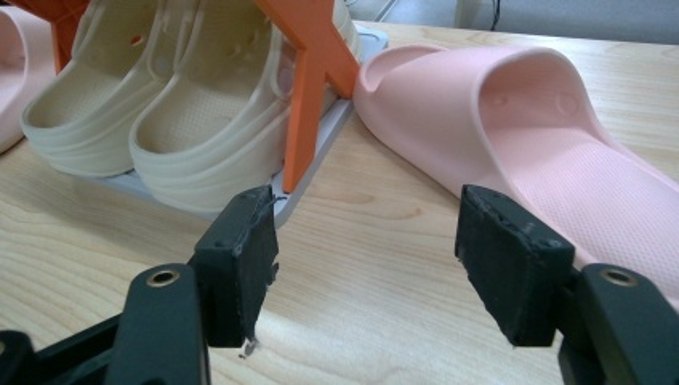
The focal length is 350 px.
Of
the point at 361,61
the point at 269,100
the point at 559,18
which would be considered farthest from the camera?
the point at 559,18

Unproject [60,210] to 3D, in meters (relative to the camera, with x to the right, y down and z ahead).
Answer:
(-0.217, 0.015, 0.269)

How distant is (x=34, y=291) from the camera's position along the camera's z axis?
0.226 m

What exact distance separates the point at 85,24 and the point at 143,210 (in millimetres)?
163

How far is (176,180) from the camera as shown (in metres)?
0.201

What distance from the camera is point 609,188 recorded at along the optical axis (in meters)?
0.190

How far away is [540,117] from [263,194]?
0.219 m

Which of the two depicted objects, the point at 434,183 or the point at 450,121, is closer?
the point at 450,121

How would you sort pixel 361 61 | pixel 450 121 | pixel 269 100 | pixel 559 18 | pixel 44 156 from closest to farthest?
1. pixel 450 121
2. pixel 269 100
3. pixel 44 156
4. pixel 361 61
5. pixel 559 18

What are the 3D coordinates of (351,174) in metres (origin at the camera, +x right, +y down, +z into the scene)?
(0.009, -0.013, 0.258)

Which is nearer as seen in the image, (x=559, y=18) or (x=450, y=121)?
(x=450, y=121)

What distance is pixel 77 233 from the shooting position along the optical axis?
25.2cm

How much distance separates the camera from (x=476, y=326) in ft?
0.592

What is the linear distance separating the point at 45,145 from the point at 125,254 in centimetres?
9.4

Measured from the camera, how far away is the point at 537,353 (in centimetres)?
16.9

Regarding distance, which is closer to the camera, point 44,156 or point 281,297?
point 281,297

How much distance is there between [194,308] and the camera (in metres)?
0.059

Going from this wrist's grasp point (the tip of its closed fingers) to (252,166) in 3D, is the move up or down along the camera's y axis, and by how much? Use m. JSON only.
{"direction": "up", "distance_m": 0.023}

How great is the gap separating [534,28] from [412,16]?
1.828ft

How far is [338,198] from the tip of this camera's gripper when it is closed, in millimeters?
133

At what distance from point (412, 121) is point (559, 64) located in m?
0.089

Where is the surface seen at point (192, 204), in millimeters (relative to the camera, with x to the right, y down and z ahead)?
(-90, 8, 214)

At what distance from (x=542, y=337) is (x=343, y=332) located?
0.127m

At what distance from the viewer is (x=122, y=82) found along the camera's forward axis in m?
0.250

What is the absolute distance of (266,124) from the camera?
22.4 cm

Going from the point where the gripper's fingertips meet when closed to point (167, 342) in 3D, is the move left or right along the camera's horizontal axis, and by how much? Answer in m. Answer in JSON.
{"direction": "left", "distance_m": 0.035}

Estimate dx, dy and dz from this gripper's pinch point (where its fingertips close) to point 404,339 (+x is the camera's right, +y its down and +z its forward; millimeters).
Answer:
(25, 70, 68)
